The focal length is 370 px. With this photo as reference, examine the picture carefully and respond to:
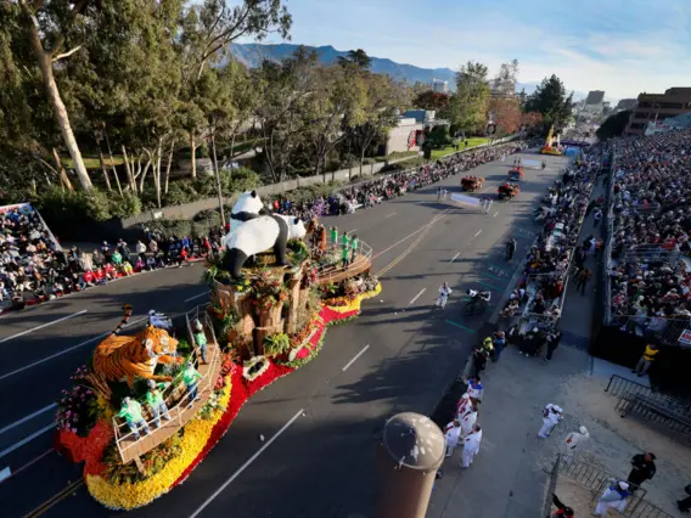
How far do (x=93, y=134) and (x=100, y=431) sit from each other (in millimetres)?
20325

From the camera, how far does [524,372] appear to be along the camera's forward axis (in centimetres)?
1314

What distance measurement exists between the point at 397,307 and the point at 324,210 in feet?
44.3

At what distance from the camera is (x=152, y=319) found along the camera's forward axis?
902 centimetres

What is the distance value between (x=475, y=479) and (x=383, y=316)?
7.38 meters

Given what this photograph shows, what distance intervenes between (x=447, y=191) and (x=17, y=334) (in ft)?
114

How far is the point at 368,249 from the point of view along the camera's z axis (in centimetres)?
2179

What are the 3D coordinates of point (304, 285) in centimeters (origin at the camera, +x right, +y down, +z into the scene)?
(-142, 91, 1281)

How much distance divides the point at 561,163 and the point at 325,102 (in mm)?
45102

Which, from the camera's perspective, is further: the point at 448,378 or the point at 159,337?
the point at 448,378

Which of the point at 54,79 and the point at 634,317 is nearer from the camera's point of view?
the point at 634,317

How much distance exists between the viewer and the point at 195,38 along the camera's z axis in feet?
73.6

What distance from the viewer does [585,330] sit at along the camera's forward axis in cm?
1579

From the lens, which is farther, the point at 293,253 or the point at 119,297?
the point at 119,297

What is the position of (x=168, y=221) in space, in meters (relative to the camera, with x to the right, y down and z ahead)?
(-10.76, -2.26, 22.20)

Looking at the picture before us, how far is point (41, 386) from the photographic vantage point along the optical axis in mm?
11206

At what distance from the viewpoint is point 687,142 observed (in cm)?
4449

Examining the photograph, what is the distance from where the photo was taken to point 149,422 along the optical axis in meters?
8.05

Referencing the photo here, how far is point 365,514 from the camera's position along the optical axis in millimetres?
8385

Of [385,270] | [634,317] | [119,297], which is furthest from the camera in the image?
[385,270]

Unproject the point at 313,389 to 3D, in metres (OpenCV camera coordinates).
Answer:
(-1.04, 4.19, 11.80)

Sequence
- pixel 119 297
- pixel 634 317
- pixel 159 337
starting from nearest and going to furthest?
pixel 159 337 < pixel 634 317 < pixel 119 297

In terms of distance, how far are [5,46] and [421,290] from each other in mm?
21966
